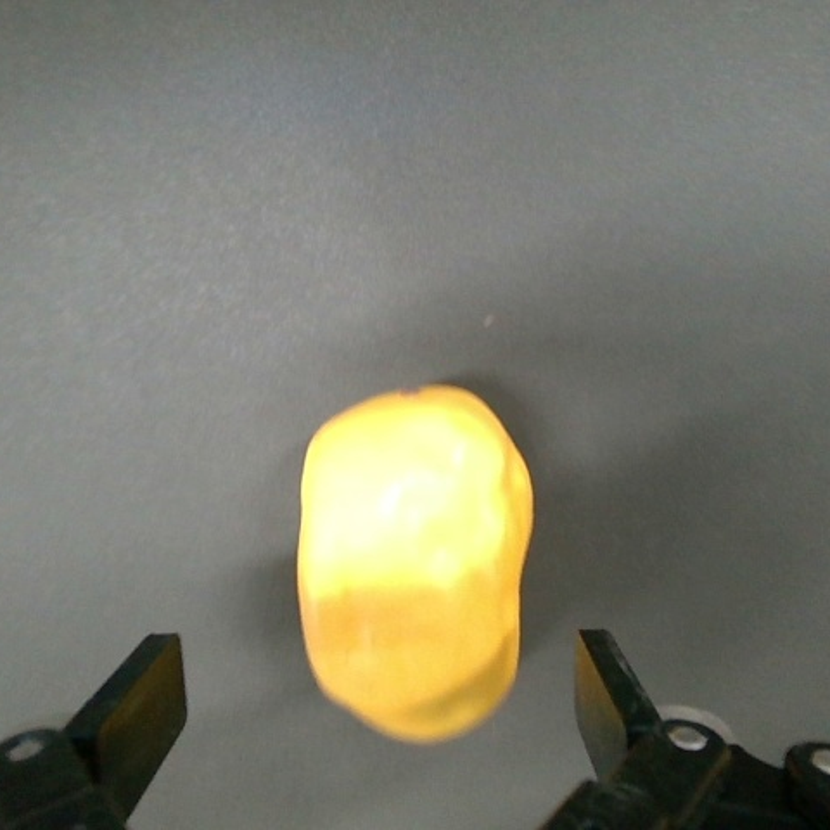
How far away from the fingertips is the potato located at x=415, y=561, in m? 0.032 m.
